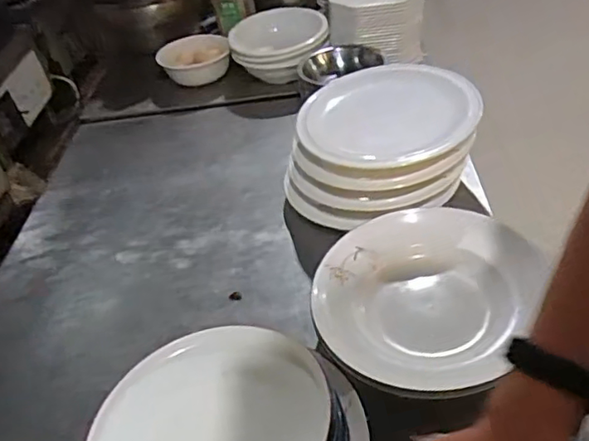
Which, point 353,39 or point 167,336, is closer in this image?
point 167,336

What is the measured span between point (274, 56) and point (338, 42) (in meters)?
0.145

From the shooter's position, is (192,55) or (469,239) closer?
(469,239)

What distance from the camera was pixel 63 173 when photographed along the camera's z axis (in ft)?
3.882

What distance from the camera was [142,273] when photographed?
3.076 ft

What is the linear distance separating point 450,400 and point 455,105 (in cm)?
48.1

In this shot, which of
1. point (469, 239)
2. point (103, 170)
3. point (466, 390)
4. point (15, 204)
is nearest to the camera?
point (466, 390)

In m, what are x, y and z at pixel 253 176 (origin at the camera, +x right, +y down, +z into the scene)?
(-0.074, -0.084, 1.106)

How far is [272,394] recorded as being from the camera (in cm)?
60.6

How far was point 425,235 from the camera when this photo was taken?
2.671 feet

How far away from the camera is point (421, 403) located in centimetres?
61.9

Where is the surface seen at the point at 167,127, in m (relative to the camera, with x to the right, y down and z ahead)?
(-0.279, -0.209, 1.340)

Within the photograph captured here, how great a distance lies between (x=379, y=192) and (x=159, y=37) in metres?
0.978

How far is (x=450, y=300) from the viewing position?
0.747 m

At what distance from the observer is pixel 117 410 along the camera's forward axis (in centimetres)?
60.5

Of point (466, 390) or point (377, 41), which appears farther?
point (377, 41)

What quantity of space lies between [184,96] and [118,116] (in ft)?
0.506

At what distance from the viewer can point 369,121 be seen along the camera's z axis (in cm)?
90.2

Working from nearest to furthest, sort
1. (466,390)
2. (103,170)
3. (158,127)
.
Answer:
(466,390) → (103,170) → (158,127)

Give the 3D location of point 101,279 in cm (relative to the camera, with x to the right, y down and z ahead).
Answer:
(-29.4, 9.1, 94.6)

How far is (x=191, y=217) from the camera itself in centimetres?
104.8

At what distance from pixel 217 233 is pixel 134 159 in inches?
13.08

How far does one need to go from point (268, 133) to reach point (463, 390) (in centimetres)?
74.5
